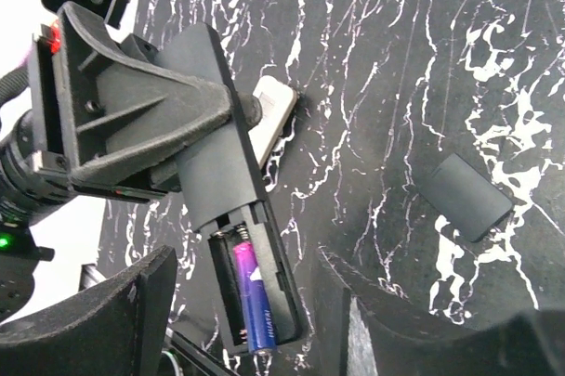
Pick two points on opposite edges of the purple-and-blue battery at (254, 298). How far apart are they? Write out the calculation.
Physical span ~ 4.3 cm
Opposite edges: (245, 240), (263, 353)
Apparent span = sqrt((263 - 245)**2 + (353 - 240)**2) = 114 px
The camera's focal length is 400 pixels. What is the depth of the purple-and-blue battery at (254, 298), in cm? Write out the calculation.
Depth = focal length * physical span / apparent span = 400 * 4.3 / 114 = 15.1 cm
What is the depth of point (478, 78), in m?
0.284
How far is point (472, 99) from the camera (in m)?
0.286
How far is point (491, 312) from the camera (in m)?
0.266
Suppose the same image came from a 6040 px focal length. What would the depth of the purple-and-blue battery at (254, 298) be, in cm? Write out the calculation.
Depth = focal length * physical span / apparent span = 6040 * 4.3 / 114 = 227.8 cm
